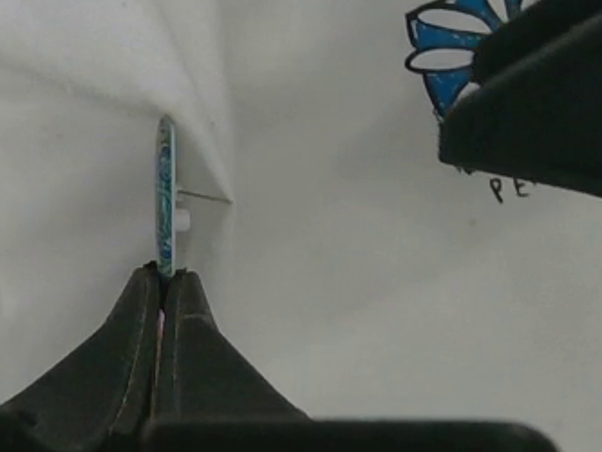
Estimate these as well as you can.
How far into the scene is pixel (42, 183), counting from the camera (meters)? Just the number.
0.222
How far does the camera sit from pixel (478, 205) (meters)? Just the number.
0.289
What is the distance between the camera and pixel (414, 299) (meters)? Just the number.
0.277
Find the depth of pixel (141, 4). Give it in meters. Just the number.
0.213
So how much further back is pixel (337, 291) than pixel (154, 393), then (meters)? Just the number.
0.181
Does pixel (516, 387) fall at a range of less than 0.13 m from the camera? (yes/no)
no
